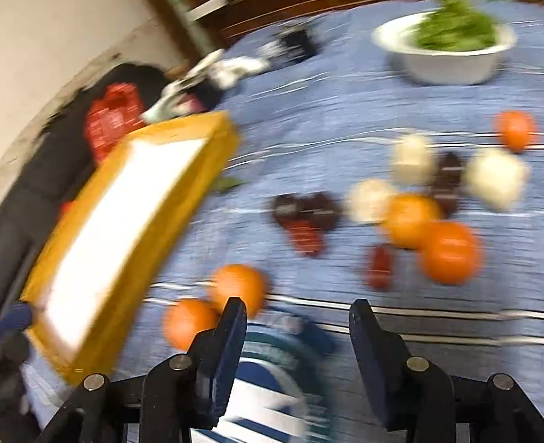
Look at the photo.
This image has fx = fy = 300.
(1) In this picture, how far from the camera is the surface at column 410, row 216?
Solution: about 150 millimeters
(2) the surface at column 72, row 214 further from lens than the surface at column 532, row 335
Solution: yes
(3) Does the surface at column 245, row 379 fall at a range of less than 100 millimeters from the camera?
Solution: no
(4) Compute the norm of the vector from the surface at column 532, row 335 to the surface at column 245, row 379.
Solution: about 164 millimeters
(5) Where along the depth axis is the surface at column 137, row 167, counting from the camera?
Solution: about 417 millimeters
